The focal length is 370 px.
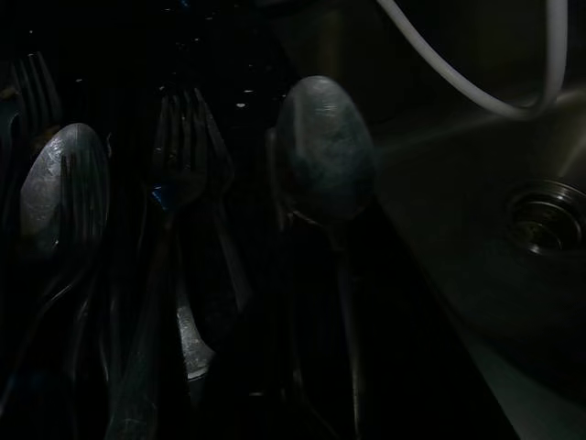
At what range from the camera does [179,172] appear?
170 millimetres

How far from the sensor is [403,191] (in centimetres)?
42.0

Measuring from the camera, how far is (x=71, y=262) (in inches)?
5.64

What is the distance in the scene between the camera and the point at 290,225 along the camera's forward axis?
12.8 centimetres

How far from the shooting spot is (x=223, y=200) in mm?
159

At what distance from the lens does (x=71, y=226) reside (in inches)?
5.83

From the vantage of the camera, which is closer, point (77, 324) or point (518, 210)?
point (77, 324)

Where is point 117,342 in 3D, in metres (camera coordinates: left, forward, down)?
(0.061, 0.125, 0.042)

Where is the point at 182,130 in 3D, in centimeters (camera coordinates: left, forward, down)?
(5.7, 18.5, -4.5)

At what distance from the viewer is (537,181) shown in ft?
1.382

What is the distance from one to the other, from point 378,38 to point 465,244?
0.738 ft

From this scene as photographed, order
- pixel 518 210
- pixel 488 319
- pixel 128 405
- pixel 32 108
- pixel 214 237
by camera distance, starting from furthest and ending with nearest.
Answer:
pixel 518 210
pixel 488 319
pixel 32 108
pixel 214 237
pixel 128 405

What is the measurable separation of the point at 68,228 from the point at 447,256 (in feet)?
1.131

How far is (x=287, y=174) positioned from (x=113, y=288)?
0.080m

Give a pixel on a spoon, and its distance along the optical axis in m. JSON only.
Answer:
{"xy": [321, 150], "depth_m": 0.117}

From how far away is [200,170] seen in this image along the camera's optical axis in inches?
6.69

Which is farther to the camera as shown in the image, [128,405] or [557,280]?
[557,280]

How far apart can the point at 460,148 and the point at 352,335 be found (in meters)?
0.406
